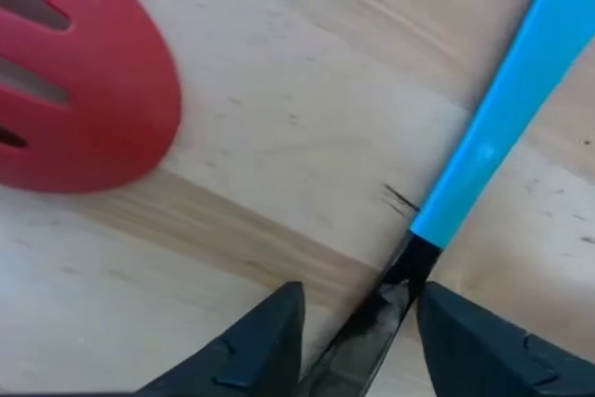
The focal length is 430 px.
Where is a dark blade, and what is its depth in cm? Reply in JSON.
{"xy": [389, 294], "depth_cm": 9.8}
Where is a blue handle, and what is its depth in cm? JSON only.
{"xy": [506, 106], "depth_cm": 8.8}
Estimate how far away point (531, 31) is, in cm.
8.5
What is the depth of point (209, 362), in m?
0.065
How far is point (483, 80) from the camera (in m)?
0.088
